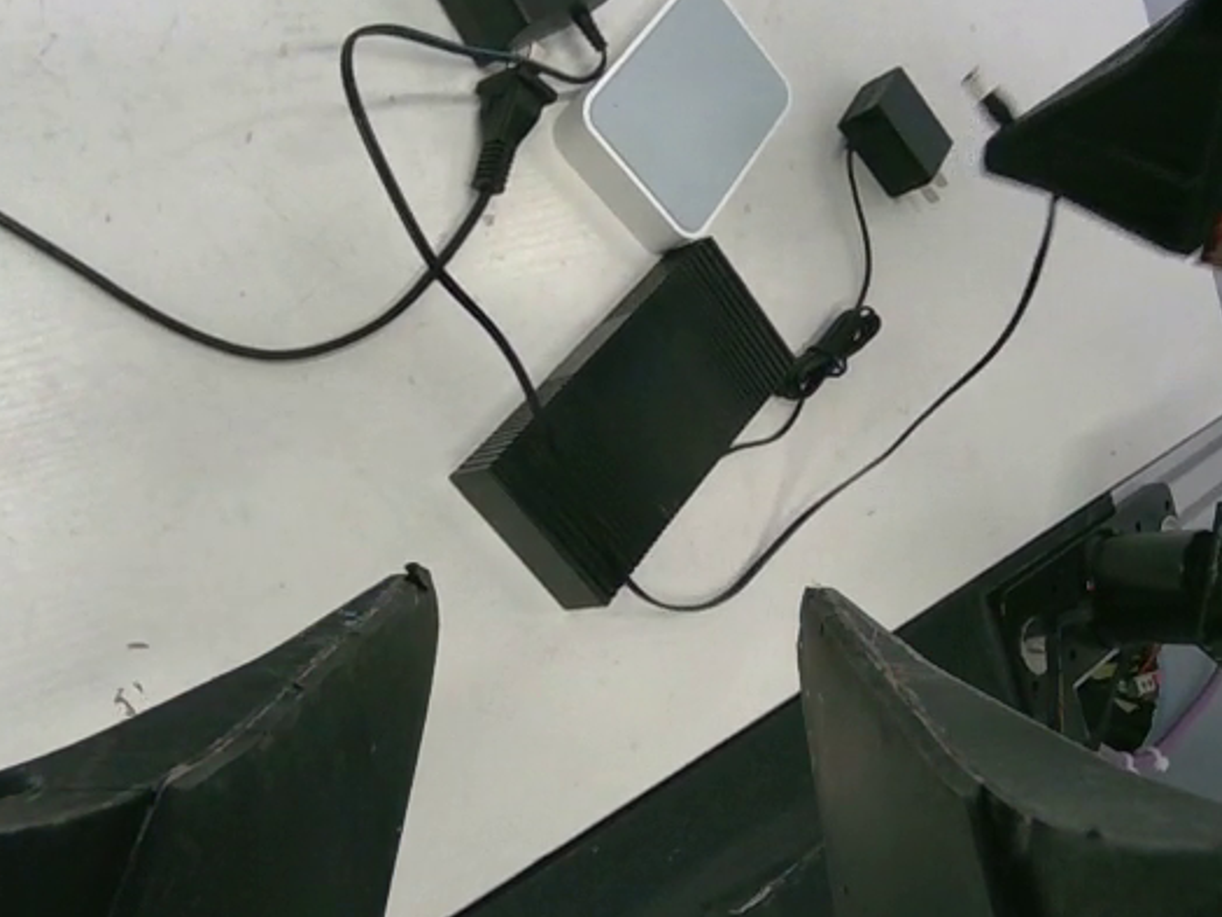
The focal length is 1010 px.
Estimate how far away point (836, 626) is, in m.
0.122
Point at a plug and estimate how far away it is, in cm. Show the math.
Position in the image: (896, 136)
Endpoints: (863, 89), (928, 183)
Size in the image = sqrt((928 - 863)^2 + (183 - 89)^2) = 114 px
Physical size: about 5.4 cm
Depth = focal length * physical size / size in the image = 1010 * 5.4 / 114 = 47.8 cm
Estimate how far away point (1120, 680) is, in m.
0.592
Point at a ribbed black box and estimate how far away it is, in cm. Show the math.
Position in the image: (581, 479)
Endpoints: (569, 357), (699, 482)
Size in the image = sqrt((699 - 569)^2 + (482 - 357)^2) = 180 px
Physical size: about 6.7 cm
Depth = focal length * physical size / size in the image = 1010 * 6.7 / 180 = 37.6 cm
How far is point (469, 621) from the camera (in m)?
0.350
